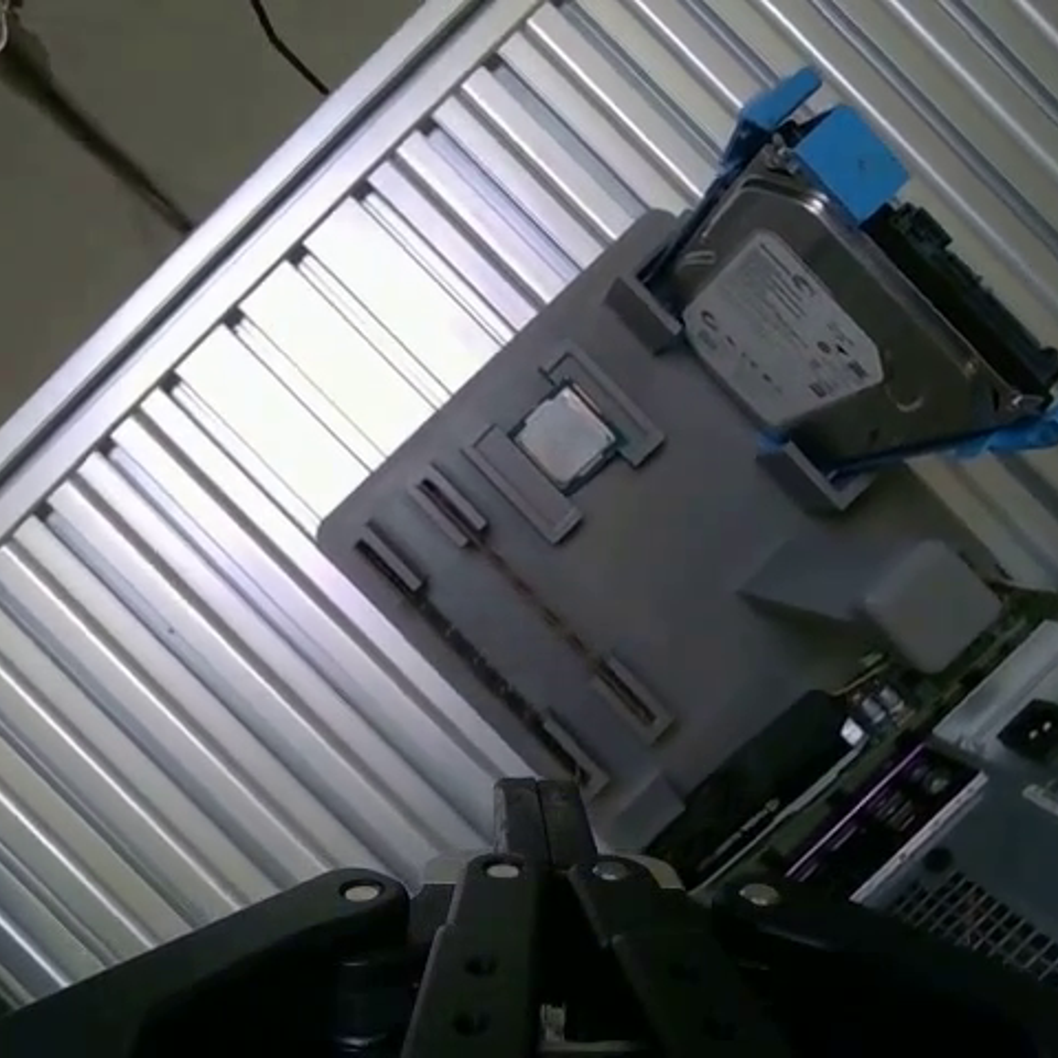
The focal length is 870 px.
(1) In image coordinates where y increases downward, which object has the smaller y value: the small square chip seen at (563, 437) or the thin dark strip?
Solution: the small square chip
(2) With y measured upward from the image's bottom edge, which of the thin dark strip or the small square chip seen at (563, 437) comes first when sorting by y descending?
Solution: the small square chip
